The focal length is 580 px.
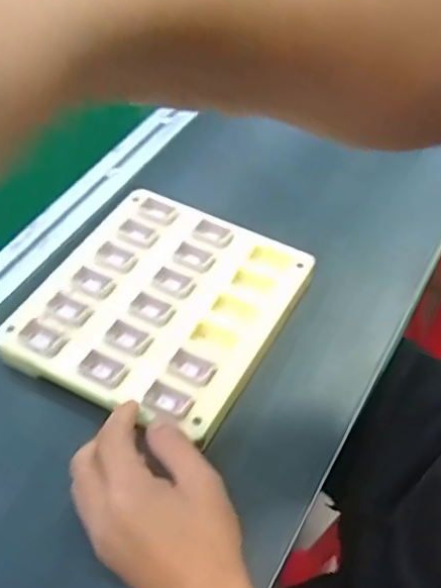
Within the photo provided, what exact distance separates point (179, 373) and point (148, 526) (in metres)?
0.131

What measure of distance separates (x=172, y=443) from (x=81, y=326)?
5.55 inches

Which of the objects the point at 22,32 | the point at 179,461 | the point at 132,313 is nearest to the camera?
the point at 22,32

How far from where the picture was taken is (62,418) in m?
0.427

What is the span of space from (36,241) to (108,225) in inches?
2.87

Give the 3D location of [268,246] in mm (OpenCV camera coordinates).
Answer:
(42, -37, 505)

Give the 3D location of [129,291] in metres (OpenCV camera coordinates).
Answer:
(-0.071, 0.002, 0.463)

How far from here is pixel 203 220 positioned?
0.516 metres

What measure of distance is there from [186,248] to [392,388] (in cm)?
26.4

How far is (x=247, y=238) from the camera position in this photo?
0.507m

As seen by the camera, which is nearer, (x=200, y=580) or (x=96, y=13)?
(x=96, y=13)

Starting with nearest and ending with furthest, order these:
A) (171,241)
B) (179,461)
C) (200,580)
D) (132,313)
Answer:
(200,580)
(179,461)
(132,313)
(171,241)

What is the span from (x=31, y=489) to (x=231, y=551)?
16.3 cm

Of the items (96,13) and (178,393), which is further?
(178,393)

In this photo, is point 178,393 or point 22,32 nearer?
point 22,32

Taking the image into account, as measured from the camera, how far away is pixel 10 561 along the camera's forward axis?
1.176 ft

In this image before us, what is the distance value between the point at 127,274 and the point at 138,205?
81 mm

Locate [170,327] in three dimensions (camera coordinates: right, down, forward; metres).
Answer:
(-0.038, 0.029, 0.439)

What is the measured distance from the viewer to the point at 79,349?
426 millimetres

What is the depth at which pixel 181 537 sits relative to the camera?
301 mm

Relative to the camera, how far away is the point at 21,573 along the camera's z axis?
0.356 metres

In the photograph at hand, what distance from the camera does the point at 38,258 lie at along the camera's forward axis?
20.63 inches

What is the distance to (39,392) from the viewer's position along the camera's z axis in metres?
0.435
